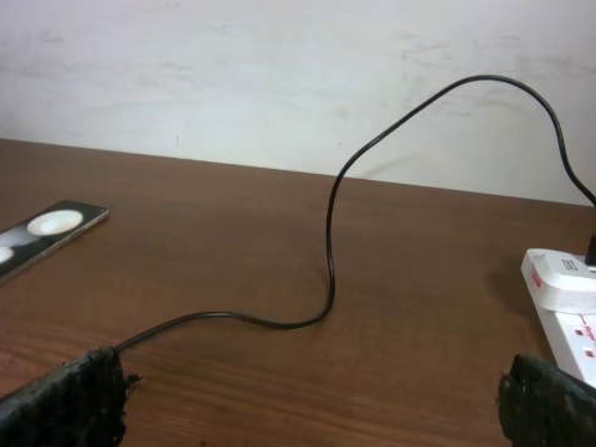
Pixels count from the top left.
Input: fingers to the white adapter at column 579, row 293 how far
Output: 12.3 in
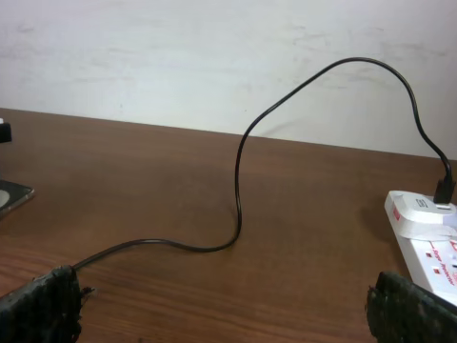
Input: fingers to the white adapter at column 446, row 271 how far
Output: 11.7 in
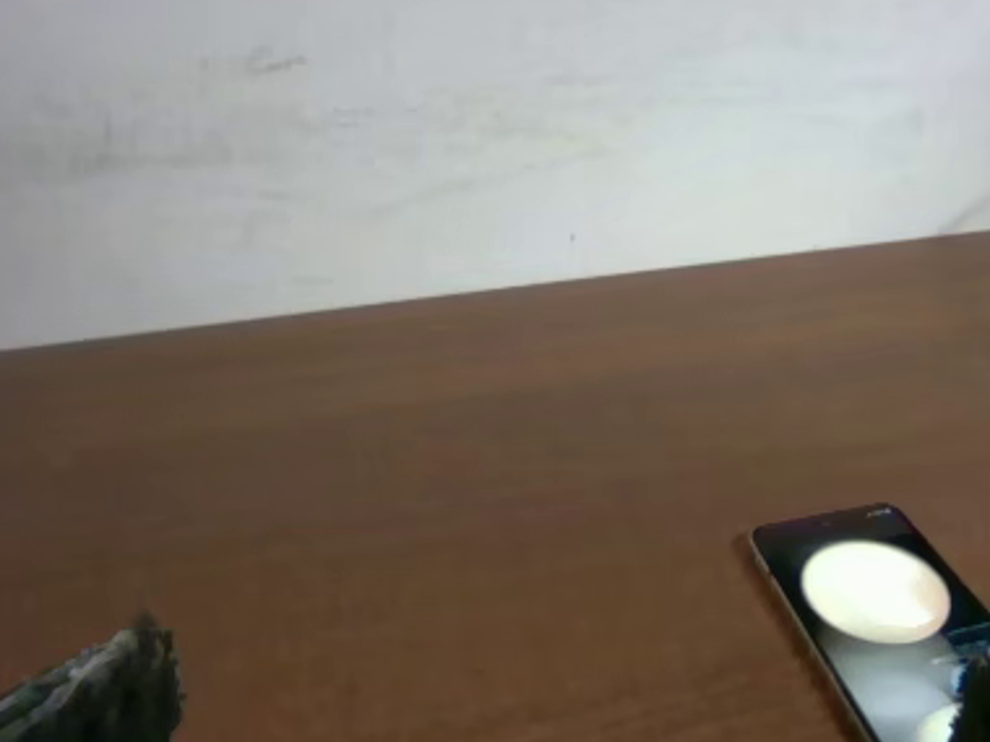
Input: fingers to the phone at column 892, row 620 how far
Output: 10.2 in
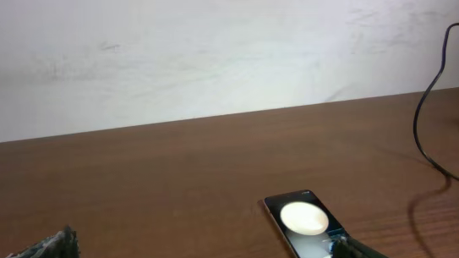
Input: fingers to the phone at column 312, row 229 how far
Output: 10.2 in
